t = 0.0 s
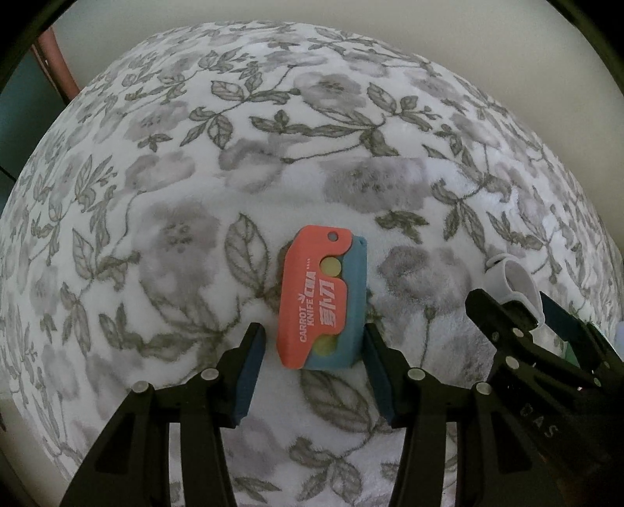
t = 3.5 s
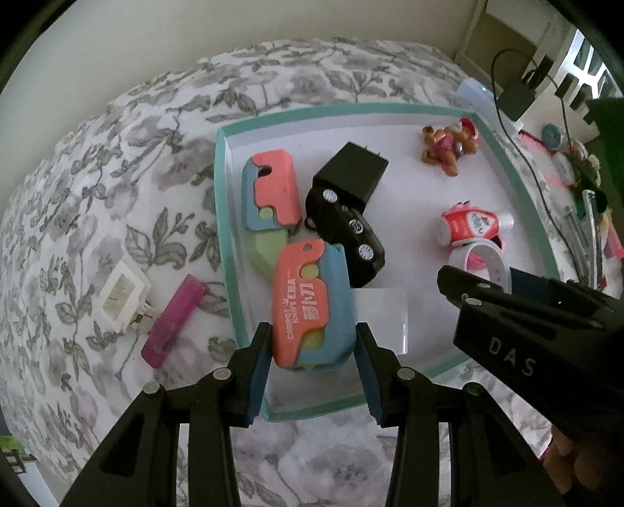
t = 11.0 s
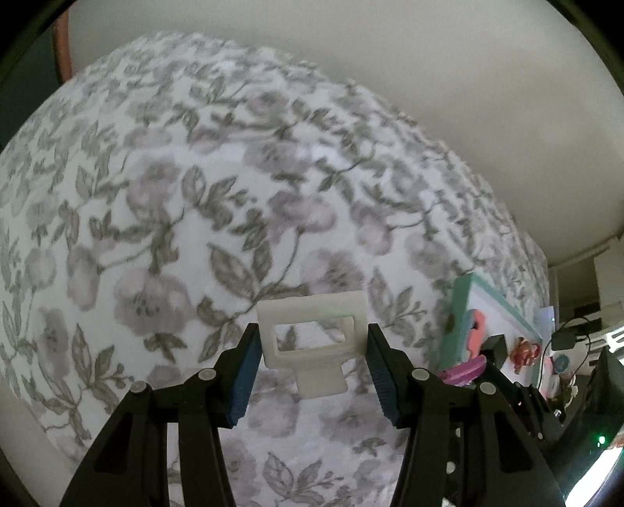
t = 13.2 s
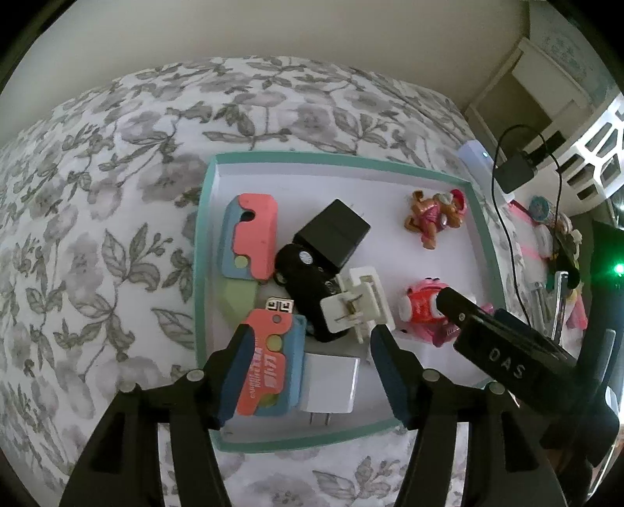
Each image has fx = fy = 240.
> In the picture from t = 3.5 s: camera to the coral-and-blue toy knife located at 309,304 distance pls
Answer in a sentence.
Relative to the camera, the coral-and-blue toy knife located at 309,304 sits at a depth of 4.3 inches.
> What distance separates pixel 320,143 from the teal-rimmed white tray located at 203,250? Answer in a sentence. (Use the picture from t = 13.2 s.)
distance from pixel 320,143 to the teal-rimmed white tray located at 203,250 is roughly 6.7 inches
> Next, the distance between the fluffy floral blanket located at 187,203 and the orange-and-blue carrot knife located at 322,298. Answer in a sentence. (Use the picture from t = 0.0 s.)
The estimated distance from the orange-and-blue carrot knife located at 322,298 to the fluffy floral blanket located at 187,203 is 4.1 inches.
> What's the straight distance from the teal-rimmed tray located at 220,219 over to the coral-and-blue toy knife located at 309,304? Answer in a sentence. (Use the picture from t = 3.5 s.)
The estimated distance from the coral-and-blue toy knife located at 309,304 to the teal-rimmed tray located at 220,219 is 3.6 inches.
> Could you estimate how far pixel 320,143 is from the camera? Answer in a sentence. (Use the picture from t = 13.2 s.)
Pixel 320,143 appears at a camera distance of 9.4 inches.
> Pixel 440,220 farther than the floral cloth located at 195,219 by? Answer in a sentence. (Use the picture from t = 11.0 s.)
The depth of pixel 440,220 exceeds that of the floral cloth located at 195,219 by 3.7 inches.
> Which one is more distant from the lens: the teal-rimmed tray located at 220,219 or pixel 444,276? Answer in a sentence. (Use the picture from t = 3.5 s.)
Looking at the teal-rimmed tray located at 220,219 and pixel 444,276, the one further back is the teal-rimmed tray located at 220,219.
